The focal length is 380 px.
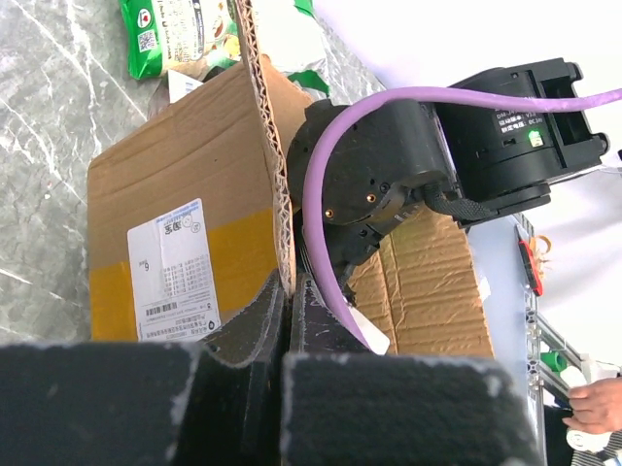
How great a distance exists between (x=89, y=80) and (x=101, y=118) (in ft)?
0.135

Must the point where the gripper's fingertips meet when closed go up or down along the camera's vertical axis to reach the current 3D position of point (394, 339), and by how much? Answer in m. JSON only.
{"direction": "down", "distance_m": 0.069}

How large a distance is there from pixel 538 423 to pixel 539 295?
300 mm

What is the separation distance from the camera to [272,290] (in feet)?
0.386

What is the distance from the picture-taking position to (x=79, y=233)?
0.329 m

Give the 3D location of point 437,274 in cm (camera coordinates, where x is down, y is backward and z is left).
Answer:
(3.1, -30.4, -10.2)

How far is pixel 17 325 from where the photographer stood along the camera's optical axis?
28.5 centimetres

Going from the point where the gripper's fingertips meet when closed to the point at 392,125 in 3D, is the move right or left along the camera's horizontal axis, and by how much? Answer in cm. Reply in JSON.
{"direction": "right", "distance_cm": 4.3}

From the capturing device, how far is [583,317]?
1092 mm

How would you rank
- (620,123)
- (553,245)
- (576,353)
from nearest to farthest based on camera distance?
1. (620,123)
2. (576,353)
3. (553,245)

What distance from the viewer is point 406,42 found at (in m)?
0.705

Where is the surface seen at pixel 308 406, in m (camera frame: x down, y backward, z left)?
(0.014, -0.031, 0.000)

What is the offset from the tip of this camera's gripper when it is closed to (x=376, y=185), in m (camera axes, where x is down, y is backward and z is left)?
(-0.040, -0.024, -0.036)

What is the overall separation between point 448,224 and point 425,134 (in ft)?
0.470

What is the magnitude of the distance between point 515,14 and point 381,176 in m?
0.647

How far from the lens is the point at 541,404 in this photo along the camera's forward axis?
0.809 metres

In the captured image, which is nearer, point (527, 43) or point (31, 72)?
point (31, 72)

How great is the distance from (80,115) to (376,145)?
1.034 ft

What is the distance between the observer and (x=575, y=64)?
0.709ft

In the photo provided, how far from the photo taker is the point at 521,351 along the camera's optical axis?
2.719ft

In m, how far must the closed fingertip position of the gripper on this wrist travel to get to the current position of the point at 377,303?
0.199

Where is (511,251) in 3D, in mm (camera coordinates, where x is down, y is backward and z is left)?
(41, -934, -499)

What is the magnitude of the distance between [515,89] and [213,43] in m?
0.319

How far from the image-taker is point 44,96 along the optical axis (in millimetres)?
338

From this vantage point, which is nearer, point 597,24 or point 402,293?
point 402,293

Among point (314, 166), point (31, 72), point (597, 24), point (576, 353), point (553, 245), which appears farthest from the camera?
point (553, 245)
